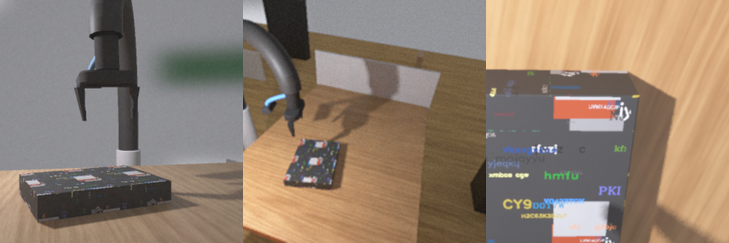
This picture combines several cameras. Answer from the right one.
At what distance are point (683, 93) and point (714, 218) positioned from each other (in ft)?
0.38

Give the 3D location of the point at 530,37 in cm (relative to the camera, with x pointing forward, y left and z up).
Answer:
(21.7, 4.6, 4.9)

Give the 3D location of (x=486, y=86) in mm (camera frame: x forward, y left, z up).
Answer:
(198, 66, 20)

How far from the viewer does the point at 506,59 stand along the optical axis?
0.22 m

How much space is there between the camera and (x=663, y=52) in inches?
9.20

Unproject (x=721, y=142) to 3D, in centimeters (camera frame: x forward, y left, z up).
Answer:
(27.2, -8.0, -1.5)

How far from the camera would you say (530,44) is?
8.62 inches

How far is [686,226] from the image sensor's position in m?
0.31

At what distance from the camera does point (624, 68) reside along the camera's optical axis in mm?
235

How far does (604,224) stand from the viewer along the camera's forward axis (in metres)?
0.24

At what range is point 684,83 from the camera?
0.806ft

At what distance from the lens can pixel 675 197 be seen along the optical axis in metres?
0.29

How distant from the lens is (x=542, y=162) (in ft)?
0.70
